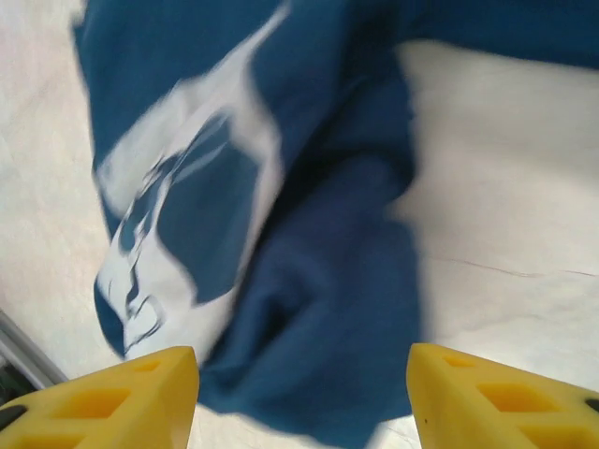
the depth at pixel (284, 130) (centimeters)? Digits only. 13.4
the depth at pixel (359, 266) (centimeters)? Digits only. 16.9
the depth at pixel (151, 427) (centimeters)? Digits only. 6.7
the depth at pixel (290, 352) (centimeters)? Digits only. 15.5
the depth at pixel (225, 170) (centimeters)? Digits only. 13.9
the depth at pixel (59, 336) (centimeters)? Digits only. 36.6
